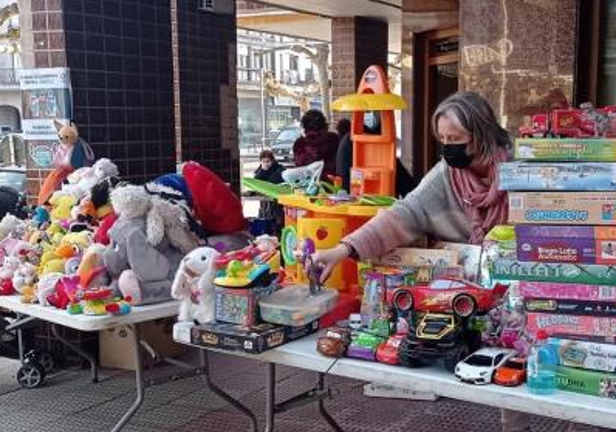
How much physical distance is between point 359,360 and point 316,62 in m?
24.2

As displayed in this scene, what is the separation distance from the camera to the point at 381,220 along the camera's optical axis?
3.32 metres

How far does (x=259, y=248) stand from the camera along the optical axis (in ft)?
11.0

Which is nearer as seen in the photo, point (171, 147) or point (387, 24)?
point (171, 147)

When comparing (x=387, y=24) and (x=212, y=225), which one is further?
(x=387, y=24)

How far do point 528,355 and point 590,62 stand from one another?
2363 millimetres

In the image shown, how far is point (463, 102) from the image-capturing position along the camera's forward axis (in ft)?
10.6

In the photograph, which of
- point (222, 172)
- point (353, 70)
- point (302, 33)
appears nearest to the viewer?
point (222, 172)

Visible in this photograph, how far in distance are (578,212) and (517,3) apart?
7.52ft

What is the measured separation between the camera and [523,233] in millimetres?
2529

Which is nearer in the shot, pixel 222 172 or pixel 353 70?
pixel 222 172

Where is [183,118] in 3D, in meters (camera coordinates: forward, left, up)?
(8.84, 1.30, 1.02)

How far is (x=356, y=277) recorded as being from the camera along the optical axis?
155 inches

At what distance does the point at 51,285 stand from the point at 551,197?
2.60 m

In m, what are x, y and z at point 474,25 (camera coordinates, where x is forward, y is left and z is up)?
(4.56, -0.93, 1.06)

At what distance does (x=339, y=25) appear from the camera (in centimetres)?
1321

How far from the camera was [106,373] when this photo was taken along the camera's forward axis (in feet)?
18.7

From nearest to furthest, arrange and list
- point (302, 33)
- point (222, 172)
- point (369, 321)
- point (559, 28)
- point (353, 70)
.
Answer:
point (369, 321), point (559, 28), point (222, 172), point (353, 70), point (302, 33)

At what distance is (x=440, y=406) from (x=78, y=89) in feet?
10.6

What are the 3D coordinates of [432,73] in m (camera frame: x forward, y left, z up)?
(10.20, -1.55, 1.77)

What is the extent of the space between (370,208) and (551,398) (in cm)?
238

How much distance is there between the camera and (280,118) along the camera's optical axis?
5813 cm

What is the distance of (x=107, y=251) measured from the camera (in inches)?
164
